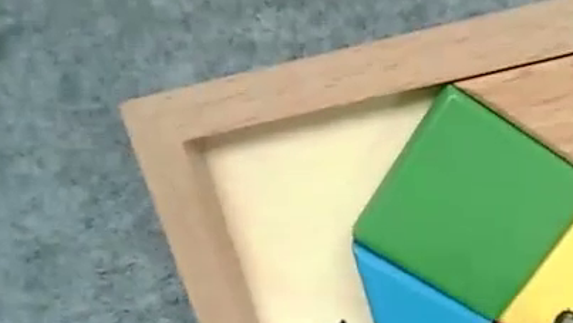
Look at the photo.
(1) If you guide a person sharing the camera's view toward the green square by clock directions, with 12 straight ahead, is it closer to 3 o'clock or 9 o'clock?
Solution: 3 o'clock
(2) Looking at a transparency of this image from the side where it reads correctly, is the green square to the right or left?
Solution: right
